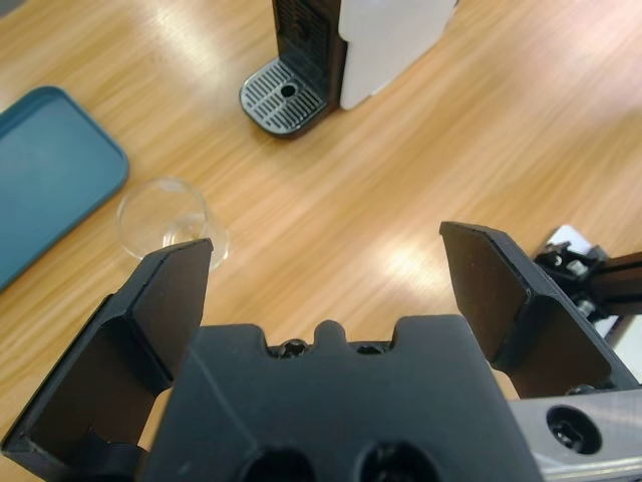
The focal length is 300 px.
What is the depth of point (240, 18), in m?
0.372
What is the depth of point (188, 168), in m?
0.331
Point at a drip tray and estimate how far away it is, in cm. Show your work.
Position in the image: (277, 97)
Edge pixels: (252, 75), (305, 125)
Span in pixels = √((305 - 252)² + (125 - 75)²) = 73 px
Real span ≈ 8.1 cm
Depth = focal length · real span / span in pixels = 300 · 8.1 / 73 = 33.3 cm
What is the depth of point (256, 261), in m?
0.316
